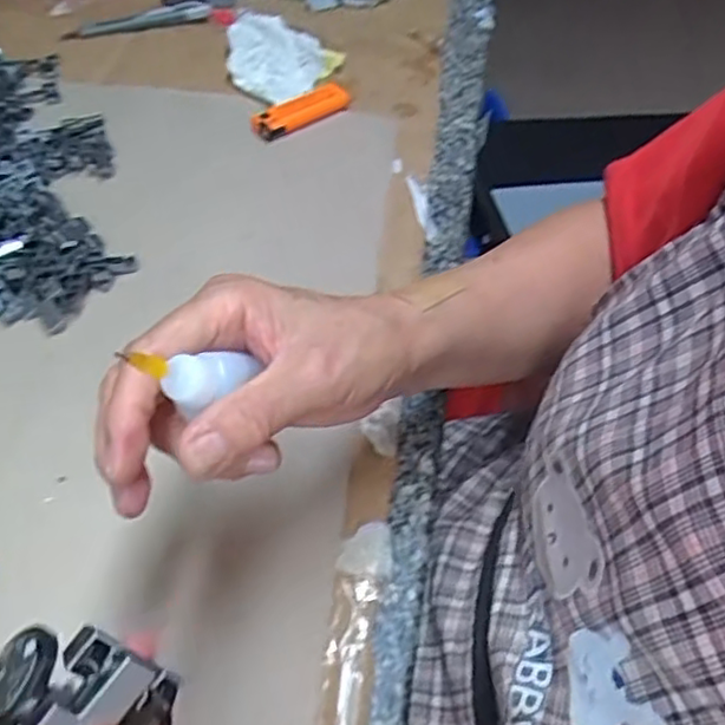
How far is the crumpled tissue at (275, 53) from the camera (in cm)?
60.7
